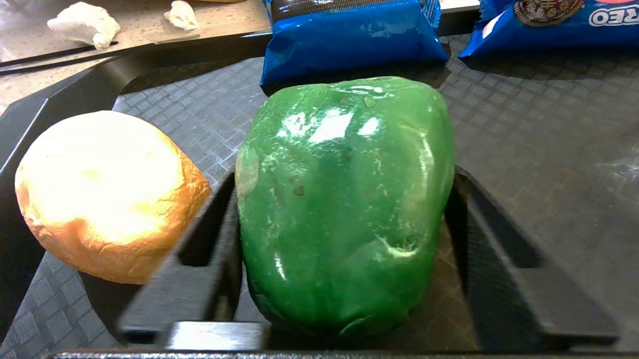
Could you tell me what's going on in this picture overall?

A glossy green pepper sits between the dark gripper fingers, over a black textured tray. A rounded golden-orange item is to its left, and blue snack packets lie along the far edge. Some pale crumpled bits rest on a speckled surface beyond the tray.

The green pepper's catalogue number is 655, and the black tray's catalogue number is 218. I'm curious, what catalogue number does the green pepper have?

The green pepper's catalogue number is 655.

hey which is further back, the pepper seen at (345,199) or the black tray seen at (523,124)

the black tray

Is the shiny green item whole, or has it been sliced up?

Whole.

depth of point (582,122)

18.0 centimeters

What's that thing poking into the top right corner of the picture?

It's a blue Oreo packet.

